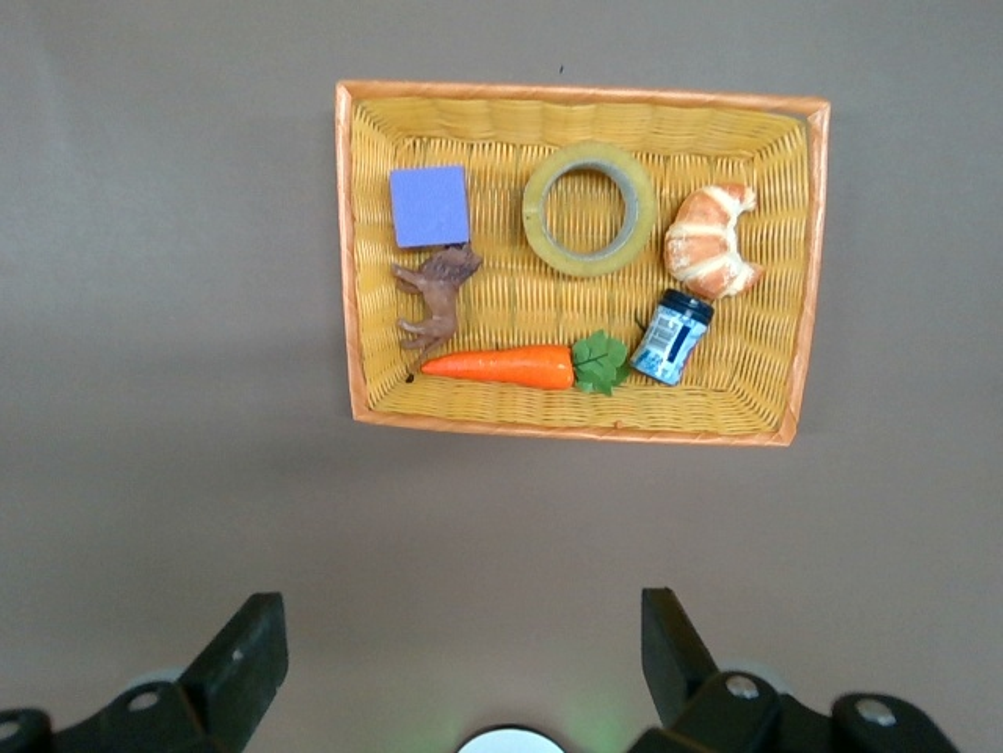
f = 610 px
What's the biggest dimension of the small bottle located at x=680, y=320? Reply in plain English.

It comes to about 7.8 cm.

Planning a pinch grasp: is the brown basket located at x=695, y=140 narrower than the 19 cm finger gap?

no

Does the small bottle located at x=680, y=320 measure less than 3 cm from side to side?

no

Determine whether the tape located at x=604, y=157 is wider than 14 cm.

no

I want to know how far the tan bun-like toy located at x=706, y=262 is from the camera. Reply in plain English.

The camera is 51.5 cm from the tan bun-like toy located at x=706, y=262.

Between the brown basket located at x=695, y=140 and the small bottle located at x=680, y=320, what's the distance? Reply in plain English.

About 15.4 cm.

